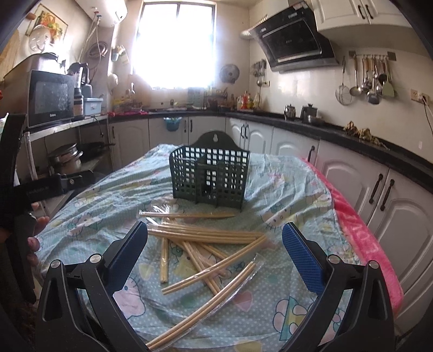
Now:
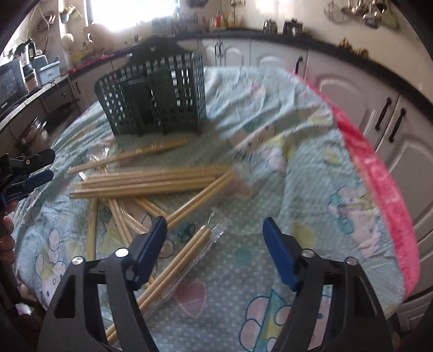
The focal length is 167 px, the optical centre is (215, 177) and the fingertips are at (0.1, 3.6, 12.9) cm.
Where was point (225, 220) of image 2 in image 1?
[263, 260]
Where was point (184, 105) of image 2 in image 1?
[235, 189]
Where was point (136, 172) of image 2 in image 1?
[201, 228]
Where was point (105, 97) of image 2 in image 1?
[174, 166]
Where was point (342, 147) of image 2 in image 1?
[335, 221]
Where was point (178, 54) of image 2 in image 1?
[233, 150]
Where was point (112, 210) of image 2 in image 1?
[186, 249]
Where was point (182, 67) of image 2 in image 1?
[234, 160]
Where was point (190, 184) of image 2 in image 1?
[240, 240]
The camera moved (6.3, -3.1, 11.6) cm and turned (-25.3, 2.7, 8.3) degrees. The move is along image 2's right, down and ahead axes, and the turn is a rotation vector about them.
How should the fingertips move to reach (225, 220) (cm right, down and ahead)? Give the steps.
Same point in image 1: (263, 260)
Lens distortion: too large to triangulate
Depth by eye ~ 15.2 cm
Right of the camera = (x - centre x) * depth / focal length = (225 - 215) * 15.2 / 167 = 0.9 cm
Down from the camera = (y - centre y) * depth / focal length = (220 - 177) * 15.2 / 167 = 3.9 cm
Offset = (right, down, depth) - fingertips = (0.9, 3.9, 15.2) - (0.1, 3.6, 12.9) = (0.8, 0.3, 2.3) cm
Would closing now pinch that exact spot? no
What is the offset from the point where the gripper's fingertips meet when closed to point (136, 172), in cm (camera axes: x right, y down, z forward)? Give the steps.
Same point in image 1: (201, 228)
Lens distortion: too large to triangulate
Depth by eye ~ 18.3 cm
Right of the camera ~ -9.4 cm
Down from the camera ~ -0.7 cm
Offset = (right, down, depth) - fingertips = (-9.4, -0.7, 18.3) - (0.1, 3.6, 12.9) = (-9.5, -4.3, 5.4) cm
Would closing now pinch that exact spot? no
